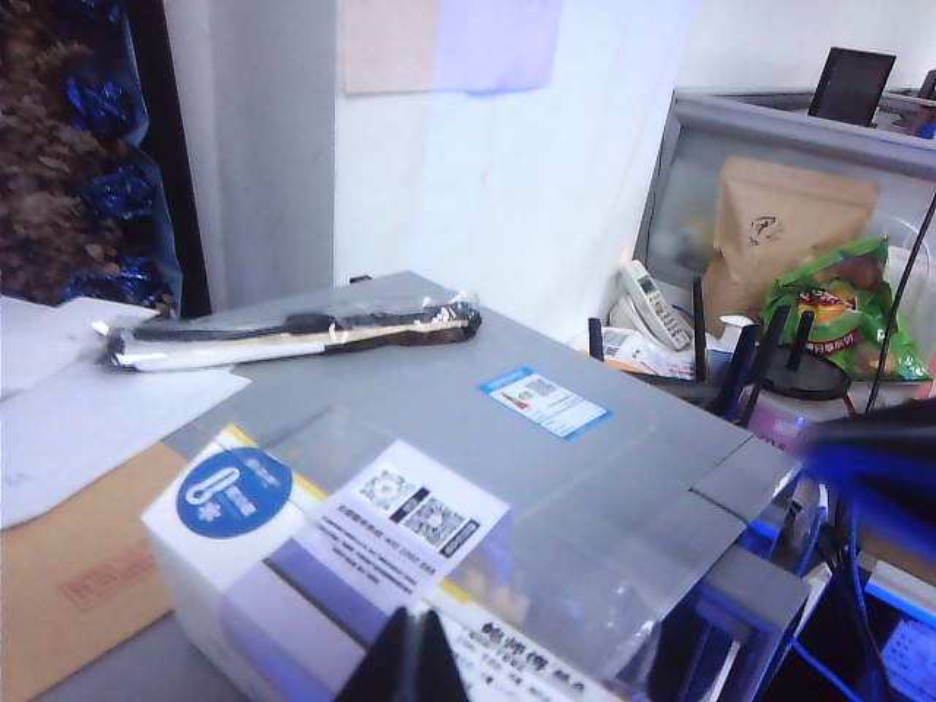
How far into the scene is the brown envelope at (x=82, y=585), counting from the camera?
[1] 46.0 cm
[2] 22.4 cm
[2]
Compared with the jaws, is the brown envelope at (x=82, y=585) on the left or the right?
[1] right
[2] left
[2]
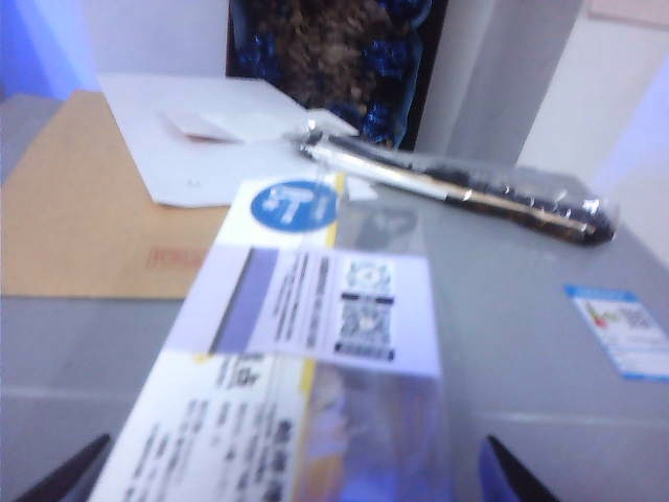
How far into the scene is the brown envelope at (x=87, y=234), counting from the camera?
[1] 7.2 cm
[2] 22.2 cm
[3] 12.7 cm
[2]
Compared with the jaws, is the brown envelope at (x=87, y=234) on the left or the right?
[1] left
[2] right
[1]
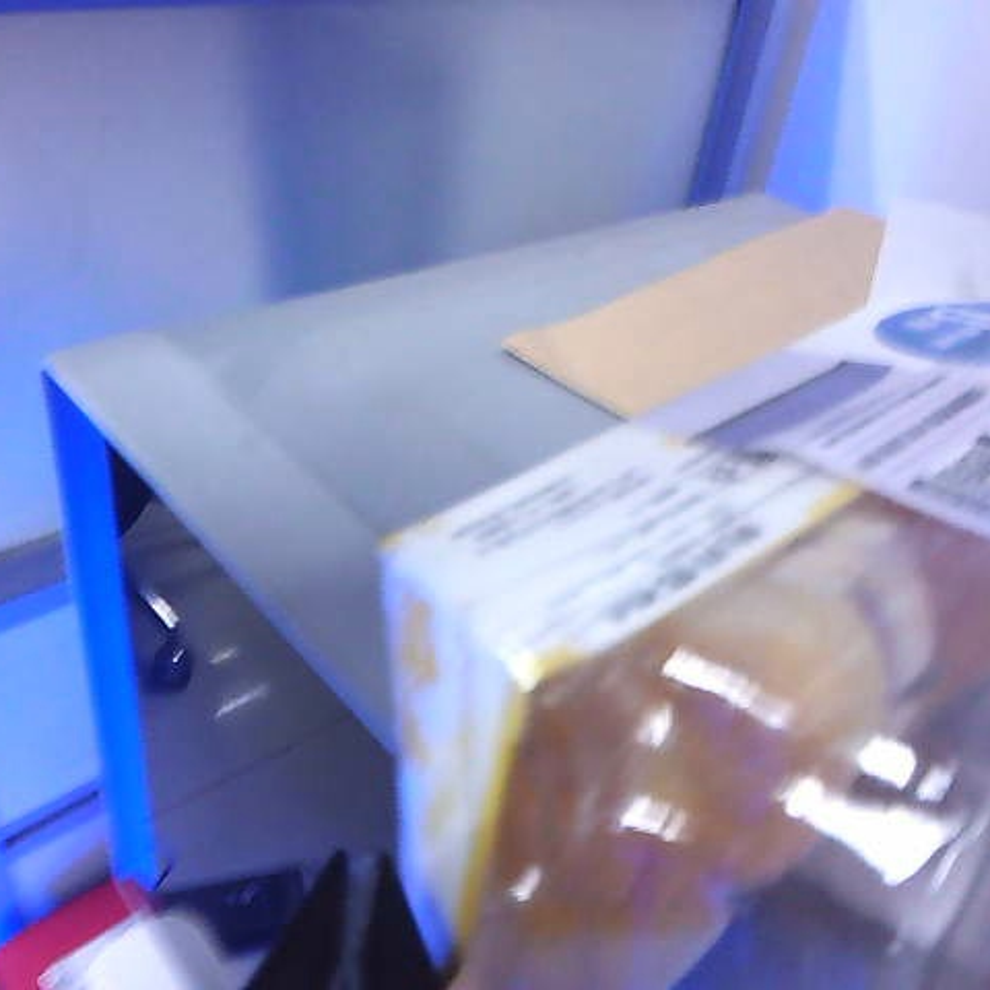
How far into the scene is the brown envelope at (x=630, y=355), counting from the camera?
[1] 27.3 cm
[2] 56.8 cm
[3] 13.2 cm
[1]
Compared with the jaws, is the brown envelope at (x=630, y=355) on the left or the right?
[1] left
[2] right
[2]
